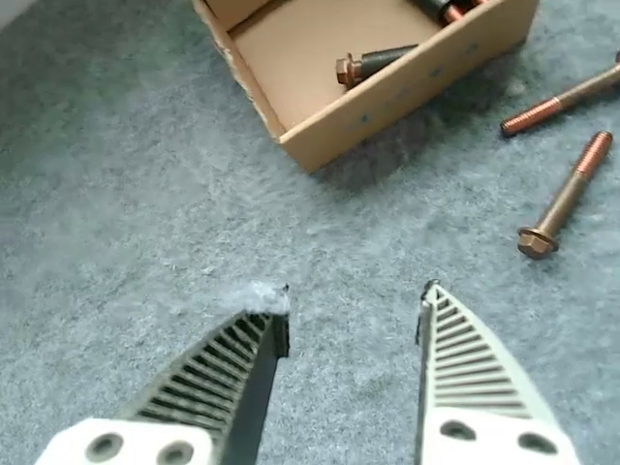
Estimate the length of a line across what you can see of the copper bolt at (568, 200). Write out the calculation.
Physical size ≈ 7.1 cm
Opposite edges: (526, 255), (608, 150)
Apparent size = √((608 - 526)² + (255 - 150)²) = 133 px
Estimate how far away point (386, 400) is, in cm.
23.3
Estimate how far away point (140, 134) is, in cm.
32.5
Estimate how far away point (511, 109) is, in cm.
24.5
